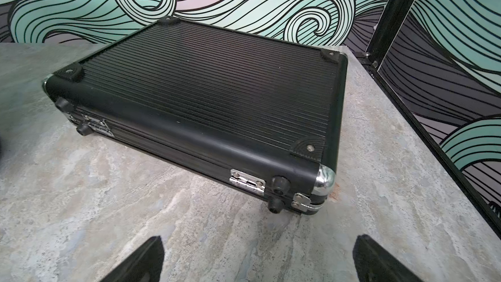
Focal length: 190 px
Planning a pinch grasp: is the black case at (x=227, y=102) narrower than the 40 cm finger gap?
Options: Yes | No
Yes

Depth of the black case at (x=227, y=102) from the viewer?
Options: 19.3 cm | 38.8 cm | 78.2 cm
19.3 cm

